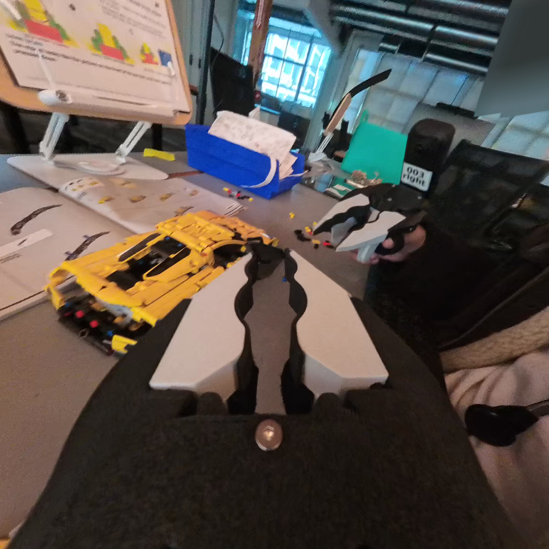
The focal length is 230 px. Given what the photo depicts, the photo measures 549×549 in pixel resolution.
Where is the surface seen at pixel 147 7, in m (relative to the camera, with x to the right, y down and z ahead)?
(-0.220, -0.462, 0.399)

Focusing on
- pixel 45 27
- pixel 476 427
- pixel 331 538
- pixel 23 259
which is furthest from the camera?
pixel 45 27

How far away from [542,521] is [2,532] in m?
0.315

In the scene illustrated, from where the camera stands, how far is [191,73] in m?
4.126

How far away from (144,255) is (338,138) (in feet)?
14.762

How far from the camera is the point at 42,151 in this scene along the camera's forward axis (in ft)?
1.332

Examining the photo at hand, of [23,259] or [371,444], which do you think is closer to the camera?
[371,444]

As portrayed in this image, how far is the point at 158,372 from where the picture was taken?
0.066 m

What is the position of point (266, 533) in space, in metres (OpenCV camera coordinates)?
(-0.001, 0.042, 0.038)

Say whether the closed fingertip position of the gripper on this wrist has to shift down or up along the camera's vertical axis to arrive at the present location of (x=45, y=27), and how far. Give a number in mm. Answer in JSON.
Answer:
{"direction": "up", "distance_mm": 299}

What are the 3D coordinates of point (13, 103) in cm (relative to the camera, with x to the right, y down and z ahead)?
(-31.6, -20.8, 27.9)

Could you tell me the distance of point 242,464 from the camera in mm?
45

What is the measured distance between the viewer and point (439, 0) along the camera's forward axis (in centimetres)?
350.5

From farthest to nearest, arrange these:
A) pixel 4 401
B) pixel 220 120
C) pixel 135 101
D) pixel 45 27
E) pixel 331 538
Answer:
pixel 220 120 → pixel 135 101 → pixel 45 27 → pixel 4 401 → pixel 331 538

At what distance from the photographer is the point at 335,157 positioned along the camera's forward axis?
2.691 metres

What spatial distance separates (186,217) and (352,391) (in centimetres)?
26.8

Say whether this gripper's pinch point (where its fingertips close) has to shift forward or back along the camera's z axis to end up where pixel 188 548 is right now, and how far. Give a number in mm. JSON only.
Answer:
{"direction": "back", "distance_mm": 116}

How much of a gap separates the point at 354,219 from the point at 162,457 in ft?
1.055

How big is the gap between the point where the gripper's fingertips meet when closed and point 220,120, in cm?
68.9

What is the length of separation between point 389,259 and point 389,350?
1.065 ft

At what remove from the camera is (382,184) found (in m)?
0.327

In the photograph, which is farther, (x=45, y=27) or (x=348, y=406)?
(x=45, y=27)

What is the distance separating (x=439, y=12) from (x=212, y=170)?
5.734m

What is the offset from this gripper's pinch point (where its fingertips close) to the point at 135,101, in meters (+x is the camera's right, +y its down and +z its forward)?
(-0.239, -0.282, 0.243)

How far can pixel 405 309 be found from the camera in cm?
34.0

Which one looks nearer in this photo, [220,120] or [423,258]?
[423,258]

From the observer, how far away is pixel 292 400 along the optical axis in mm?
204
